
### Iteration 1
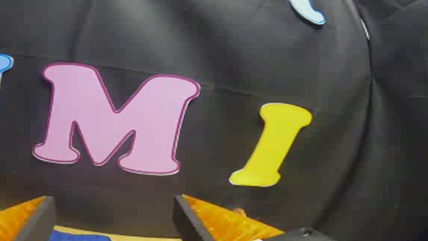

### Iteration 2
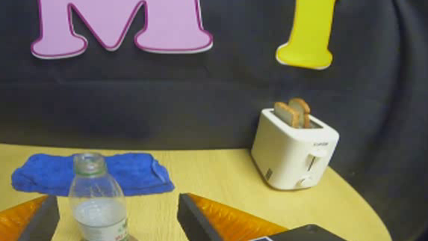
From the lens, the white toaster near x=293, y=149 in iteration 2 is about 492 millimetres away.
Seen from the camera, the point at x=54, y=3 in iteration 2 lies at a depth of 362 millimetres.
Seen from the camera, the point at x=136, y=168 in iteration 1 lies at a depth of 617 millimetres.
